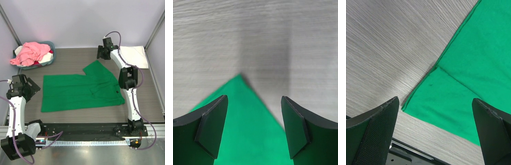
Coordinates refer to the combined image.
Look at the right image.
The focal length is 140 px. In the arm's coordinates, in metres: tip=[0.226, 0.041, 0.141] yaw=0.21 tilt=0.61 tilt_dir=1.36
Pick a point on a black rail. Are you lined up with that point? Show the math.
Black rail: at (408, 154)
Where the gripper would land if lowered straight down: (419, 72)
Error right in the picture ~ -0.035 m
Error up in the picture ~ -0.208 m
Picture right, in the arm's axes = (cos(yaw), sin(yaw)) = (cos(0.21), sin(0.21)) = (0.978, 0.208)
Picture up, in the arm's axes = (-sin(yaw), cos(yaw)) = (-0.208, 0.978)
Move = error right * picture right + error up * picture up = -0.035 * (0.978, 0.208) + (-0.208) * (-0.208, 0.978) = (0.009, -0.211) m
Goal = tip + move = (0.226, 0.041) + (0.009, -0.211) = (0.235, -0.170) m
Distance to move = sqrt(0.009**2 + (-0.211)**2) = 0.211 m
Lined up (within 0.02 m)? 0.211 >= 0.02, so no
